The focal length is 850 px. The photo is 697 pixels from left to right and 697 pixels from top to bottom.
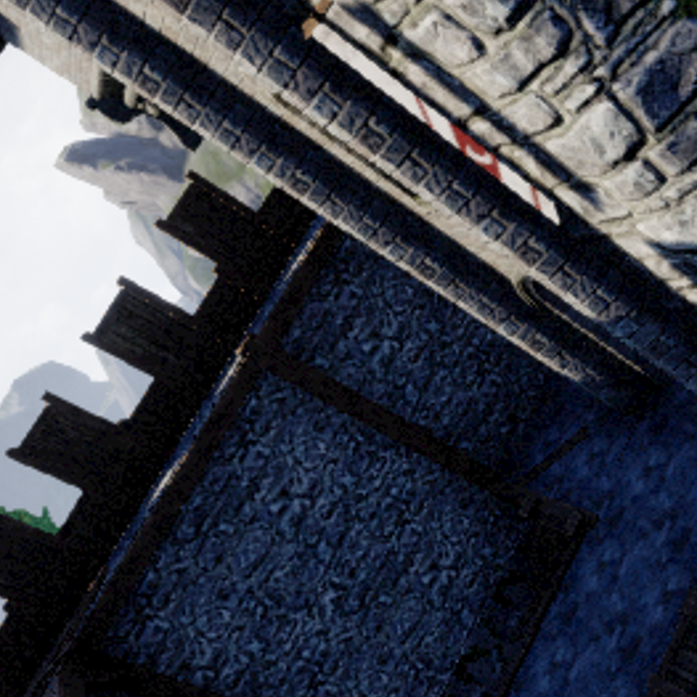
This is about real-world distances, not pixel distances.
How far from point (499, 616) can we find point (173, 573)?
5763 mm

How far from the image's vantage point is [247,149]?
10.9m

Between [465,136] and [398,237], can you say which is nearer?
[465,136]

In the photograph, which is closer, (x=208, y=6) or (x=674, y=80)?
(x=674, y=80)

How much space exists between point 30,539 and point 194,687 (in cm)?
337

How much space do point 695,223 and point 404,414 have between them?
8.18 m

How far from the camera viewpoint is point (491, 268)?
37.6 feet

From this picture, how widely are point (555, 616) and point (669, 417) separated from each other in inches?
130

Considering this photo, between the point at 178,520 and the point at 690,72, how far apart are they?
33.9 feet

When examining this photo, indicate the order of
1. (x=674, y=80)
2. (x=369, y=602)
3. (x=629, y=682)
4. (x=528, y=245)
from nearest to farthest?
(x=674, y=80) < (x=528, y=245) < (x=629, y=682) < (x=369, y=602)

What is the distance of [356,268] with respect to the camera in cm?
1453

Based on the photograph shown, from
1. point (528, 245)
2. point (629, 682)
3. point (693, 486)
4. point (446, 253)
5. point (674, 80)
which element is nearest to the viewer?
point (674, 80)

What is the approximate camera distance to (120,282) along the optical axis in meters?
14.5

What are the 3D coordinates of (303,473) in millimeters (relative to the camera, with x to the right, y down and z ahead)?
(-627, 2060, 14349)

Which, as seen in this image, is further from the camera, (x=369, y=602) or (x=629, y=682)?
(x=369, y=602)

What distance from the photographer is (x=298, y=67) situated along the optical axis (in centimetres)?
791

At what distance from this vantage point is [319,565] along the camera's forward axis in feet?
47.4

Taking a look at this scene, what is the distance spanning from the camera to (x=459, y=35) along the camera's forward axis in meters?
6.67

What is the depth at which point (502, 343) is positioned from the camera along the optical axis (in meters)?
15.3

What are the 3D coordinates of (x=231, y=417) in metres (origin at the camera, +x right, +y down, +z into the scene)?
(-1.67, 1.10, 13.91)

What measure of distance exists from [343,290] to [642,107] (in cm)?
834

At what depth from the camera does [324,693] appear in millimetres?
14512

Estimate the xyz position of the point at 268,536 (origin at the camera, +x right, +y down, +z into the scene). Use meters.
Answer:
(-1.16, 3.06, 14.22)
